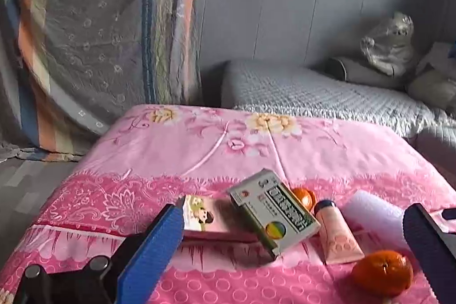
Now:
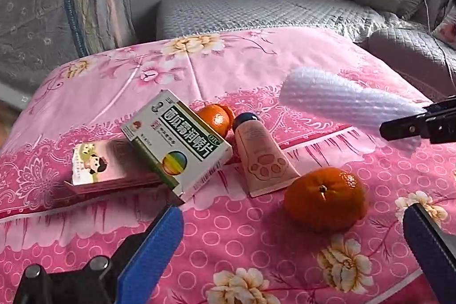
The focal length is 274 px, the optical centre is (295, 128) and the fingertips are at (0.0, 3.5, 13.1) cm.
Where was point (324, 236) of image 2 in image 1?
[378, 298]
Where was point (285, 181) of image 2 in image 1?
[352, 257]
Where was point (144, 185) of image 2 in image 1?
[240, 241]
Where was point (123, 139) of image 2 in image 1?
[227, 201]
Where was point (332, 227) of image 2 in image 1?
[386, 293]
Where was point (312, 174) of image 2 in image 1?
[378, 254]
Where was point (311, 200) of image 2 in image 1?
[375, 272]
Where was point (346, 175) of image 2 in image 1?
[401, 258]
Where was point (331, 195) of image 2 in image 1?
[390, 270]
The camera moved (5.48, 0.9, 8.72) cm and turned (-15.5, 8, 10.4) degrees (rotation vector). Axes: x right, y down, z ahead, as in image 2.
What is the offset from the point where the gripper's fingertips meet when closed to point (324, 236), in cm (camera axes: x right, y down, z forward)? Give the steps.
Same point in image 1: (378, 298)
Lens distortion: too large to triangulate
Depth by eye ≈ 20.9 cm
Right of the camera ≈ 2.4 cm
Down from the camera ≈ 8.8 cm
From the fingertips = (right, down, depth) - fingertips = (2.4, 8.8, 20.9) - (0.0, 3.5, 13.1) = (2.4, 5.3, 7.8) cm
Between the fingers? no
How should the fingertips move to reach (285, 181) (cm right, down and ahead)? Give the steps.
Same point in image 1: (352, 257)
Lens distortion: too large to triangulate
Depth by eye ≈ 25.6 cm
Right of the camera ≈ -0.9 cm
Down from the camera ≈ 5.1 cm
From the fingertips = (right, down, depth) - fingertips = (-0.9, 5.1, 25.6) - (0.0, 3.5, 13.1) = (-0.9, 1.6, 12.5) cm
Between the fingers? no
